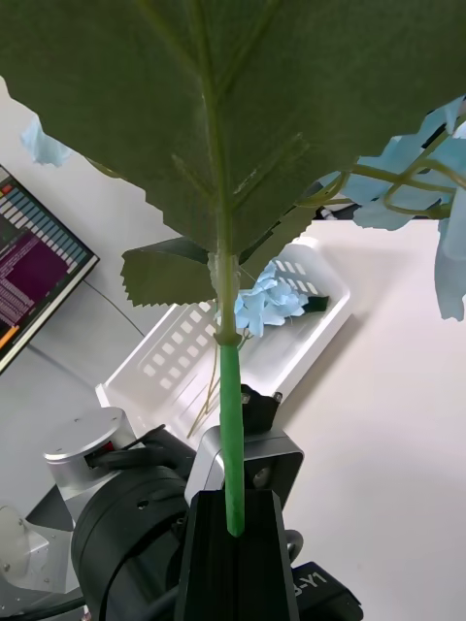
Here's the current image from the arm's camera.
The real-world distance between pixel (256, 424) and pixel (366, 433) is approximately 11 inches.
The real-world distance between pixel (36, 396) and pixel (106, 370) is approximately 15 inches.
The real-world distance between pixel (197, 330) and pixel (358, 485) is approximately 16 inches.
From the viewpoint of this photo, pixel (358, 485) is 15 inches away.
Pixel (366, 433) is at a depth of 16 inches.
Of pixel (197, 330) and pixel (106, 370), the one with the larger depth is pixel (106, 370).
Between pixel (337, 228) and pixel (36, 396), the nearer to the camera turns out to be pixel (337, 228).
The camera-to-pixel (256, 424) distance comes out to 7 inches.
